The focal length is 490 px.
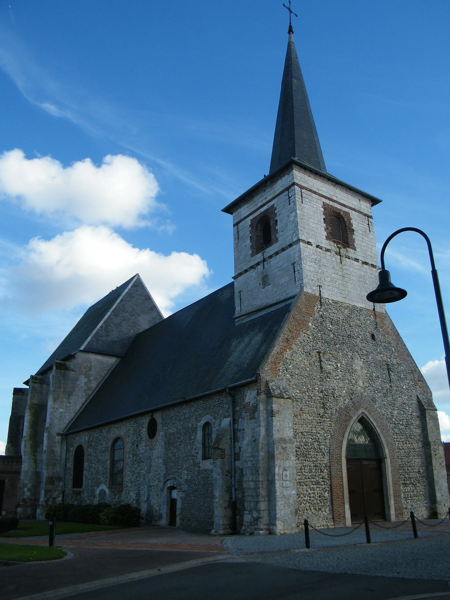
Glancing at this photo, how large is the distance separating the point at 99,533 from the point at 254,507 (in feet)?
19.8

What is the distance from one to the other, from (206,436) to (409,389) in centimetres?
815

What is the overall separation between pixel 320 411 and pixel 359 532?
12.3 feet

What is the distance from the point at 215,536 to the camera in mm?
13989

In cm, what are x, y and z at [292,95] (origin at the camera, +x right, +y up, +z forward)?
(313, 954, 2296)

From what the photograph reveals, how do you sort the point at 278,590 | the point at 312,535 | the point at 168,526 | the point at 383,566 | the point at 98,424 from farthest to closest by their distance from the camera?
1. the point at 98,424
2. the point at 168,526
3. the point at 312,535
4. the point at 383,566
5. the point at 278,590

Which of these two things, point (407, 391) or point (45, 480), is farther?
point (45, 480)

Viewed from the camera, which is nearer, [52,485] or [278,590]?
[278,590]

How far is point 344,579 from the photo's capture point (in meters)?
7.39

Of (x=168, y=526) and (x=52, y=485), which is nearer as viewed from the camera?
(x=168, y=526)

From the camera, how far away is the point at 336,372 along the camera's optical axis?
1696 cm

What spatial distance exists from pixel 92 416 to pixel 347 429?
13.0 metres

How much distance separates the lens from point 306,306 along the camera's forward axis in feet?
56.7

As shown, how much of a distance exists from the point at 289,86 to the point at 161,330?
13996 mm

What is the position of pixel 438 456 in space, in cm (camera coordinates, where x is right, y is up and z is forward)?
(801, -584, 1836)

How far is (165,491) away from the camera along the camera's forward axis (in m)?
17.7

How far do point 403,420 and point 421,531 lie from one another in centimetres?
541

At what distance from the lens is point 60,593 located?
744cm

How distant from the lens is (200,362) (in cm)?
1911

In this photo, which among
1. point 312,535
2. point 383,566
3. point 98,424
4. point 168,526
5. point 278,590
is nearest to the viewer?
point 278,590

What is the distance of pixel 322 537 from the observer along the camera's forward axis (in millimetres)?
12440

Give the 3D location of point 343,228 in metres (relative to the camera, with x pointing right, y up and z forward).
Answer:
(4.92, 2.98, 20.48)

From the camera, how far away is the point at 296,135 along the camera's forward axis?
2160 cm
